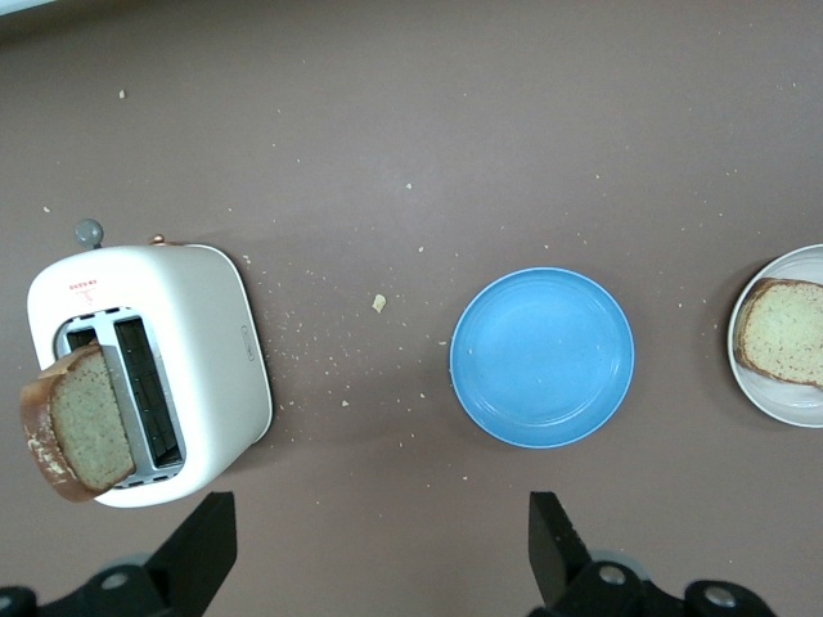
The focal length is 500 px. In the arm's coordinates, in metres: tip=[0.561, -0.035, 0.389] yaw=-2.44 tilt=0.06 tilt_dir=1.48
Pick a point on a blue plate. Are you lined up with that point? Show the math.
Blue plate: at (542, 343)
Spot straight below the gripper: (423, 322)
Gap right in the picture: about 0.131 m
Gap up in the picture: about -0.024 m
Picture right, in the arm's axes = (cos(yaw), sin(yaw)) = (cos(-2.44), sin(-2.44)) = (-0.764, -0.645)
Picture up, in the arm's axes = (-sin(yaw), cos(yaw)) = (0.645, -0.764)
Move = gap right * picture right + gap up * picture up = 0.131 * (-0.764, -0.645) + (-0.024) * (0.645, -0.764) = (-0.116, -0.066) m
New position = tip + move = (0.561, -0.035) + (-0.116, -0.066) = (0.445, -0.101) m
Distance to move = sqrt((-0.116)^2 + (-0.066)^2) = 0.133 m
Lined up (within 0.02 m)? 0.133 >= 0.02, so no
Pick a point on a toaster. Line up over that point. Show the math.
Toaster: at (163, 307)
Spot straight below the gripper: (423, 322)
Gap right in the picture: about -0.205 m
Gap up in the picture: about 0.038 m
Picture right, in the arm's axes = (cos(yaw), sin(yaw)) = (cos(-2.44), sin(-2.44)) = (-0.764, -0.645)
Picture up, in the arm's axes = (-sin(yaw), cos(yaw)) = (0.645, -0.764)
Move = gap right * picture right + gap up * picture up = -0.205 * (-0.764, -0.645) + 0.038 * (0.645, -0.764) = (0.181, 0.103) m
New position = tip + move = (0.561, -0.035) + (0.181, 0.103) = (0.742, 0.068) m
Distance to move = sqrt(0.181^2 + 0.103^2) = 0.208 m
Lined up to begin with (within 0.02 m)? 0.208 >= 0.02, so no
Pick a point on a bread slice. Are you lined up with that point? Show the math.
Bread slice: at (70, 411)
Spot straight below the gripper: (423, 322)
Gap right in the picture: about -0.249 m
Gap up in the picture: about -0.030 m
Picture right, in the arm's axes = (cos(yaw), sin(yaw)) = (cos(-2.44), sin(-2.44)) = (-0.764, -0.645)
Picture up, in the arm's axes = (-sin(yaw), cos(yaw)) = (0.645, -0.764)
Move = gap right * picture right + gap up * picture up = -0.249 * (-0.764, -0.645) + (-0.030) * (0.645, -0.764) = (0.171, 0.184) m
New position = tip + move = (0.561, -0.035) + (0.171, 0.184) = (0.732, 0.149) m
Distance to move = sqrt(0.171^2 + 0.184^2) = 0.251 m
Lined up (within 0.02 m)? 0.251 >= 0.02, so no
